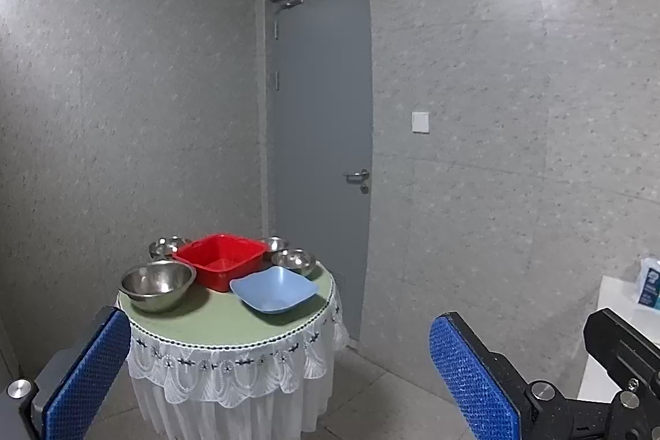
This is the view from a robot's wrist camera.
Assess: is the pale blue square bowl at (272, 291) narrow enough for a finger spread of 400 mm? Reply YES or NO.
YES

Which way must the red square basin at (220, 258) move to be centred horizontally in the photo, right or left?
right

